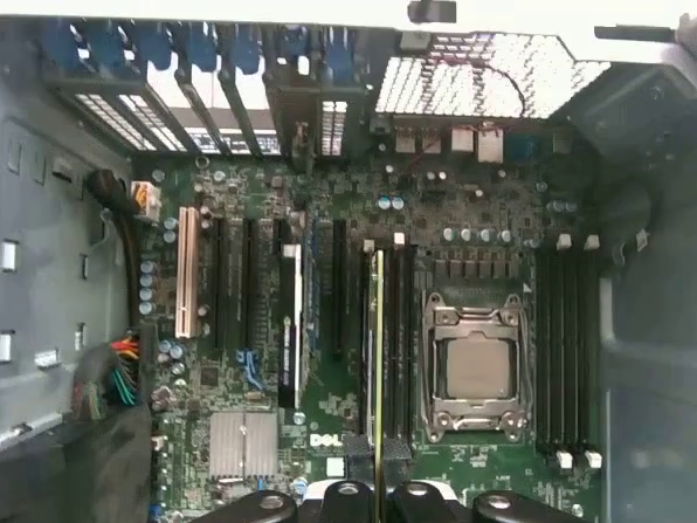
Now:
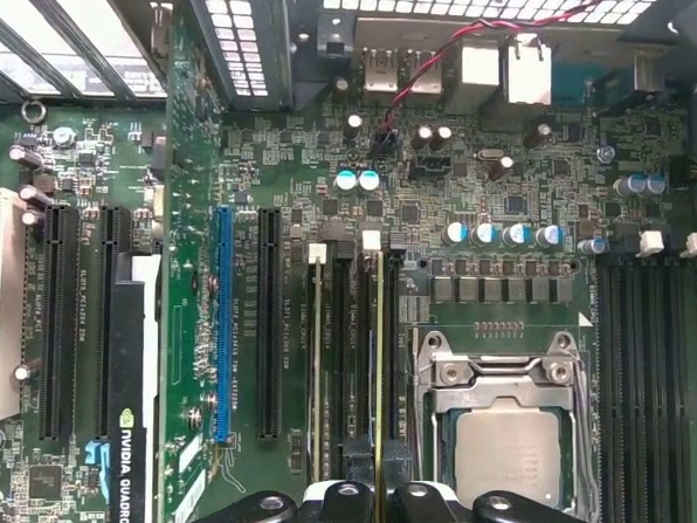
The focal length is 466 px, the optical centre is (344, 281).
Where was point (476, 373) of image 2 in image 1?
[459, 317]
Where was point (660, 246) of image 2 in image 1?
[569, 244]
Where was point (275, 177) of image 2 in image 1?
[341, 200]
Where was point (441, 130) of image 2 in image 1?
[440, 174]
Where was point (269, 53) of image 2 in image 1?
[347, 138]
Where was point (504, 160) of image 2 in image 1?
[477, 192]
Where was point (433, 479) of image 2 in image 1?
[433, 379]
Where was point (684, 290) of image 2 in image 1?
[589, 270]
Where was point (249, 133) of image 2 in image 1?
[326, 174]
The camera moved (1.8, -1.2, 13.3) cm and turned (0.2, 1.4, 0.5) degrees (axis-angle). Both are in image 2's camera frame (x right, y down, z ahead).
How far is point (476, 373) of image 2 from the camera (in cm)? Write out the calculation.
Same point in image 1: (459, 317)
Lens distortion: small
Corrected for the turn = (459, 317) rotated by (-0.2, -1.4, -0.5) degrees = (447, 317)
Disparity in y = 317 - 373 = -56 px
Pixels from centre = 317 - 281 = 36 px
Depth = (focal length · move down - pixels from centre · move ahead) / disparity = (466 · (-1.2) - 36 · 13.3) / (-56) = (-559.2 - 478.8) / (-56) = -1038 / (-56) = 18.5 cm
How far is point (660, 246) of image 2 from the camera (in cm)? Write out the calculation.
Same point in image 1: (569, 244)
Lens distortion: small
Corrected for the turn = (569, 244) rotated by (-0.2, -1.4, -0.5) degrees = (555, 244)
Disparity in x = 555 - 660 = -105 px
Pixels from centre = 555 - 344 = 211 px
Depth = (focal length · move right - pixels from centre · move ahead) / disparity = (466 · 1.8 - 211 · 13.3) / (-105) = (838.8 - 2806.3) / (-105) = -1967.5 / (-105) = 18.7 cm
